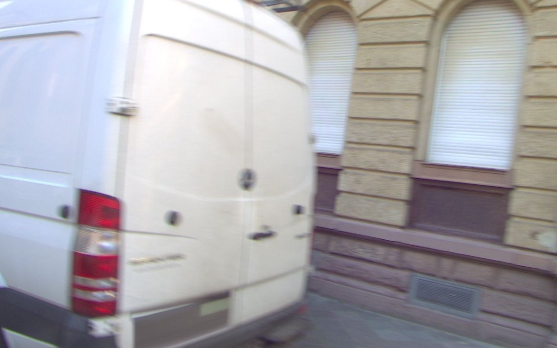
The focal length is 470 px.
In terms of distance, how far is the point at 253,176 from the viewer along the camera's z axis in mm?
2977

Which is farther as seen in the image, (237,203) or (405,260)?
(405,260)

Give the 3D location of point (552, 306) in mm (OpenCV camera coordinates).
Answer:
(2746, 1281, 4383)

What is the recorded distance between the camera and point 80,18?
2528mm

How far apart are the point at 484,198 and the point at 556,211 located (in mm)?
792

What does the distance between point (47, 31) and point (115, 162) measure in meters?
0.89

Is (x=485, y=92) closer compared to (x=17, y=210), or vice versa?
(x=17, y=210)

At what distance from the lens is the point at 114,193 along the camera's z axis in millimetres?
2318

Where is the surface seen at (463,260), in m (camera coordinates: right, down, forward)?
(2.05, 0.92, 4.96)

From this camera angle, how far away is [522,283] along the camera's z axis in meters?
4.53

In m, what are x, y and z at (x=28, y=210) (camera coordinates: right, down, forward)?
(-1.28, 0.18, 2.58)

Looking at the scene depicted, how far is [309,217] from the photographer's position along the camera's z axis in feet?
11.9

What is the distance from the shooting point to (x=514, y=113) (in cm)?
507

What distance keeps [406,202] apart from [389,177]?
0.36 metres

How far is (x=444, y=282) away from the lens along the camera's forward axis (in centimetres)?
505

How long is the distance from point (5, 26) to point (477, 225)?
15.1 feet

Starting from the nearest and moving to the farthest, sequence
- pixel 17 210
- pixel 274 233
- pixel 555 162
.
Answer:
pixel 17 210 < pixel 274 233 < pixel 555 162

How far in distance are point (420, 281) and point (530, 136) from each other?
6.38 feet

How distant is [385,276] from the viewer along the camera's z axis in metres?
5.44

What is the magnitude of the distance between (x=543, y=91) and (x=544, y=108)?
6.8 inches

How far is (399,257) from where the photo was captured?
5399 mm

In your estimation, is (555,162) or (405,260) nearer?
(555,162)

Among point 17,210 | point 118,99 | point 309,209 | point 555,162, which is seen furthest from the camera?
point 555,162
